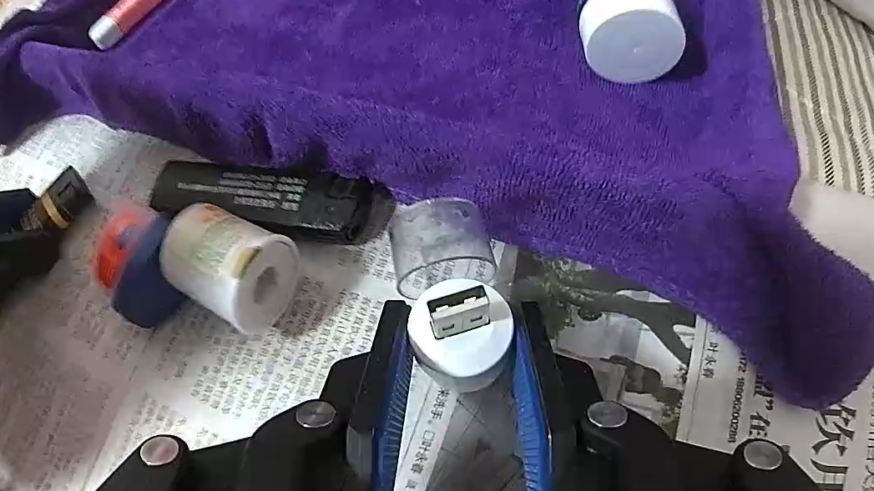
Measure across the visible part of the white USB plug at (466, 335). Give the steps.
Actual span ≈ 2.2 cm
Edges: (408, 335), (513, 335)
Span in pixels = 513 - 408 = 105 px
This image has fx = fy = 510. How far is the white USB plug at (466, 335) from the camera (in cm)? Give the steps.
Distance = focal length · actual span / span in pixels = 510 · 2.2 / 105 = 10.7 cm
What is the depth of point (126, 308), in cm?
12.9
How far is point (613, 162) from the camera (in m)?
0.12
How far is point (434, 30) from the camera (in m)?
0.20
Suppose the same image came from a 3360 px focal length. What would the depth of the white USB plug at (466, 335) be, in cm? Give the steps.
Distance = focal length · actual span / span in pixels = 3360 · 2.2 / 105 = 70.4 cm
